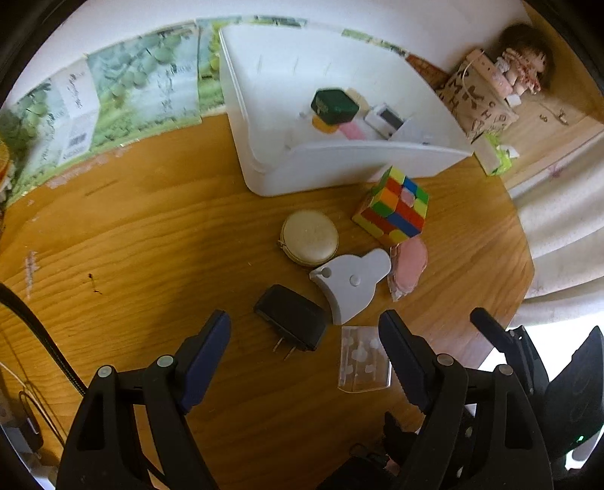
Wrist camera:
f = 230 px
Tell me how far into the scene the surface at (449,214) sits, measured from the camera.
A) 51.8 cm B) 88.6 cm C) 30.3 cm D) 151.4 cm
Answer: C
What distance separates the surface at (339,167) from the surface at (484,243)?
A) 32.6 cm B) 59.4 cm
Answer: A
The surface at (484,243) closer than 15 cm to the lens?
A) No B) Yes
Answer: A
